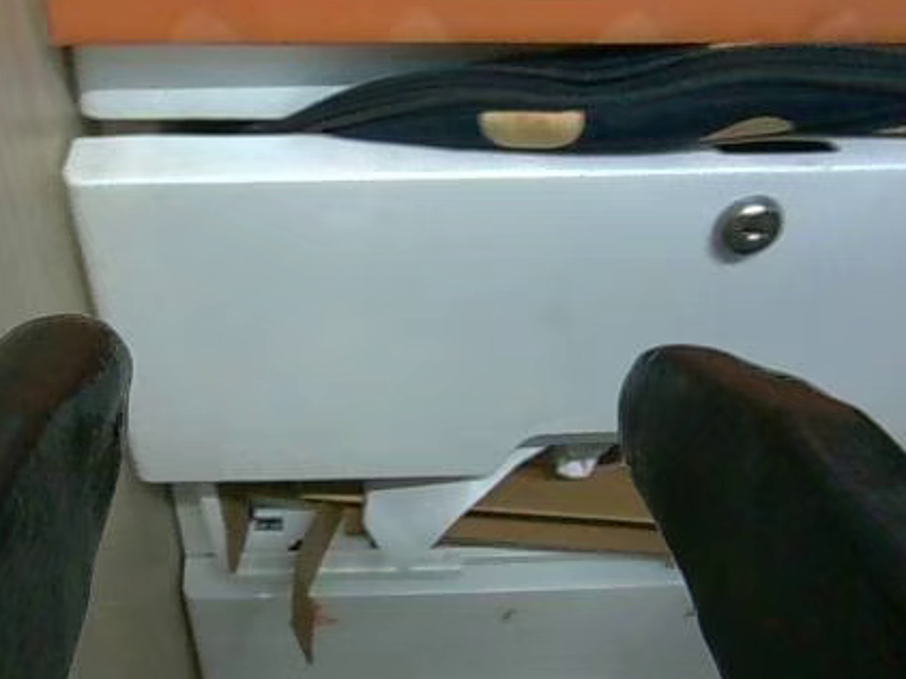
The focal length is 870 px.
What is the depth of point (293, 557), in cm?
45.2
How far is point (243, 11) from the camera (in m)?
0.250
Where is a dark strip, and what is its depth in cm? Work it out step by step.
Location: (645, 95)
Opposite edges: (612, 47), (614, 152)
Size in the image = sqrt((614 - 612)**2 + (152 - 47)**2) = 105 px
Physical size ~ 3.2 cm
Depth = focal length * physical size / size in the image = 870 * 3.2 / 105 = 26.5 cm
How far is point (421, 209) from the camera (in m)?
0.275
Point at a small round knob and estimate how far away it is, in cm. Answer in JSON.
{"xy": [750, 224], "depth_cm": 28.0}
